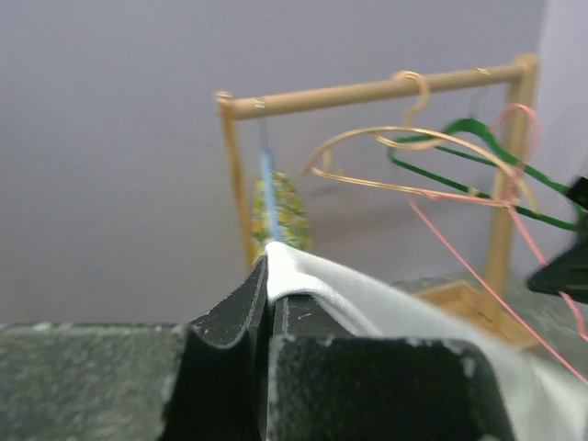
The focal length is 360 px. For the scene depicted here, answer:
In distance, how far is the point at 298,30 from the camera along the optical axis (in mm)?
667

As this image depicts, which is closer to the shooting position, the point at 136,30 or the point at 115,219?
the point at 136,30

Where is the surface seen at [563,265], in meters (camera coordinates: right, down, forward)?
(0.263, 0.041, 0.345)

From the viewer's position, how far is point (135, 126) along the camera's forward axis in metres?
0.65

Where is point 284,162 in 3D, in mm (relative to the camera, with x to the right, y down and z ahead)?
(-18, -130, 770)

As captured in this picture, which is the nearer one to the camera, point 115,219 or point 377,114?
point 115,219

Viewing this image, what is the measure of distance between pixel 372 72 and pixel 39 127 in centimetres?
62.5

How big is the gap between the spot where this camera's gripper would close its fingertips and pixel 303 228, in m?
0.56

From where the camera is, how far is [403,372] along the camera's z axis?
0.103 ft

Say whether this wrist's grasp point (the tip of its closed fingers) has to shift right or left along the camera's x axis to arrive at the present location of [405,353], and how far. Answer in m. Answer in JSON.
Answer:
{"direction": "right", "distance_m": 0.016}

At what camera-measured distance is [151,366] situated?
0.03 meters

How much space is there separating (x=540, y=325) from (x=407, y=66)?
663mm

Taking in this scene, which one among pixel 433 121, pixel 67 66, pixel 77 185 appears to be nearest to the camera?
pixel 67 66

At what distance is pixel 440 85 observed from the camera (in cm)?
56.3

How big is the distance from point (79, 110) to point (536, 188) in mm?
1046

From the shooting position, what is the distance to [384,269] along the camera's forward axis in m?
0.98

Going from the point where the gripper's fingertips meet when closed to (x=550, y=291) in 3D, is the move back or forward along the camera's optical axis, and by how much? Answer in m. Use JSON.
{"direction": "forward", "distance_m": 0.191}

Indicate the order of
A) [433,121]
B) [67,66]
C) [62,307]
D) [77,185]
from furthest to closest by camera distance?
[433,121]
[62,307]
[77,185]
[67,66]

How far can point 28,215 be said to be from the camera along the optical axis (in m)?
0.64

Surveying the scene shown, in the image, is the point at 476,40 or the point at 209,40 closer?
the point at 209,40

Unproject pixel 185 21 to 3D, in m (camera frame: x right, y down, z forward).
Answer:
(-0.184, -0.344, 0.608)

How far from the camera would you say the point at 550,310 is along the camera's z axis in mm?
867

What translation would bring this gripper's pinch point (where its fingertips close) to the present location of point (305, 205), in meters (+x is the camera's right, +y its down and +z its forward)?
(0.035, -0.058, 0.677)

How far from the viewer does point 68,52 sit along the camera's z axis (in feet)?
1.88

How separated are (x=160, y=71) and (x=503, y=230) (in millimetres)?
714

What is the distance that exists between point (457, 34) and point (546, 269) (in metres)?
0.61

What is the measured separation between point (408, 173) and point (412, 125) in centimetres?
11.4
